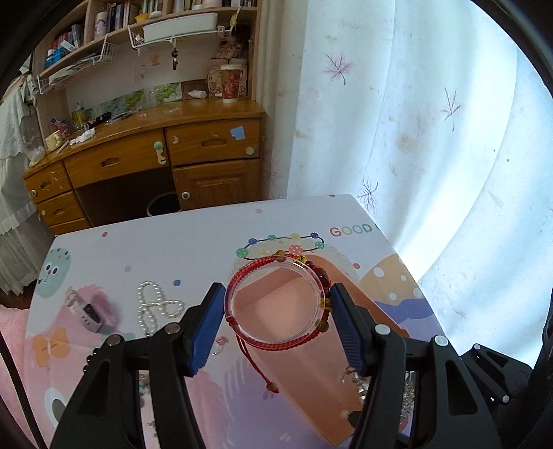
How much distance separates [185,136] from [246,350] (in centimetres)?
67.2

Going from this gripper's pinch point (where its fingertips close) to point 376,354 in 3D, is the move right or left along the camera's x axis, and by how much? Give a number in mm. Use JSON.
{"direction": "right", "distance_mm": 38}

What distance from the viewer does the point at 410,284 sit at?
0.269m

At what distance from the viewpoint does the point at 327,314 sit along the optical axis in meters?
0.112

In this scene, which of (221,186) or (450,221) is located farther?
(221,186)

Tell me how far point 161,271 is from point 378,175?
368mm

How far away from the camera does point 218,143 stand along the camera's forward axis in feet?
2.192

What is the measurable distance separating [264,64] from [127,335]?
0.861 metres

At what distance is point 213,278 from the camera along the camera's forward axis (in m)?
0.261

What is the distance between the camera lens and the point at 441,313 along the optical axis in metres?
0.217

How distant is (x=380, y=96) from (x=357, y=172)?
6.53 inches

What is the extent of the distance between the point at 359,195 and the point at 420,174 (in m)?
0.163

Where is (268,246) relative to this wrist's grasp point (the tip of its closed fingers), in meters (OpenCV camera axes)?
(-0.010, -0.017, 0.176)

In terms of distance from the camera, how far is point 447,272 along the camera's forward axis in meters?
0.206

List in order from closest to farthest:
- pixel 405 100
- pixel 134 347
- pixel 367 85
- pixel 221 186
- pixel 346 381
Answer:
pixel 134 347, pixel 346 381, pixel 405 100, pixel 367 85, pixel 221 186

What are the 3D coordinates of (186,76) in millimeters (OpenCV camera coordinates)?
(-473, -839, 821)

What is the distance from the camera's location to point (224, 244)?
0.304m

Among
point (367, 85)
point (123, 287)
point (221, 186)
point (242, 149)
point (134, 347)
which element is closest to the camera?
point (134, 347)

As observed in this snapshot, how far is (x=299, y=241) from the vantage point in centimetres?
31.7

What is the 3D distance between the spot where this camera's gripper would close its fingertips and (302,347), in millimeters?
116

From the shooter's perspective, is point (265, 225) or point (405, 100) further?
point (265, 225)

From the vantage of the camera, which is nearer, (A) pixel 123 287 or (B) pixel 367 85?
(A) pixel 123 287

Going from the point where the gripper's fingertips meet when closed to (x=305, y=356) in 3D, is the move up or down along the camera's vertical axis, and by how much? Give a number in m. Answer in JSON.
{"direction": "down", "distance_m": 0.094}

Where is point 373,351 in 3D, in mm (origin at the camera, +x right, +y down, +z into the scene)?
(37, 44, 65)

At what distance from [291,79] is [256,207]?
1.137 ft

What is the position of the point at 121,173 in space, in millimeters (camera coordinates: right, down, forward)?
(-578, -230, 624)

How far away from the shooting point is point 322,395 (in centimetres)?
16.4
